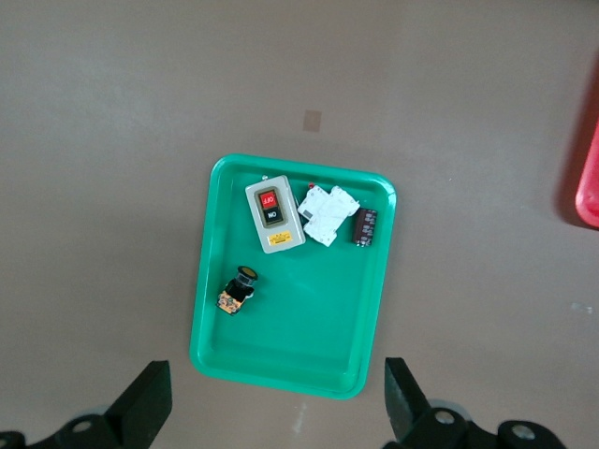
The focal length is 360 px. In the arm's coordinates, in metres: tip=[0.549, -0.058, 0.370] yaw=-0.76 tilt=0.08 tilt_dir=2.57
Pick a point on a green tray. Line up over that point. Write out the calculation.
Green tray: at (300, 337)
Spot straight below the gripper: (316, 244)
Gap right in the image ≈ -0.026 m
Gap up in the image ≈ -0.142 m
Image right, in the arm's axes = (cos(yaw), sin(yaw)) = (cos(-0.76), sin(-0.76)) = (0.725, -0.689)
Image up, in the arm's axes = (-sin(yaw), cos(yaw)) = (0.689, 0.725)
Move = gap right * image right + gap up * image up = -0.026 * (0.725, -0.689) + (-0.142) * (0.689, 0.725) = (-0.117, -0.085) m
Goal = tip + move = (0.549, -0.058) + (-0.117, -0.085) = (0.432, -0.143) m
Distance to move = sqrt((-0.117)^2 + (-0.085)^2) = 0.145 m
Already lined up (within 0.02 m)? 0.145 >= 0.02, so no
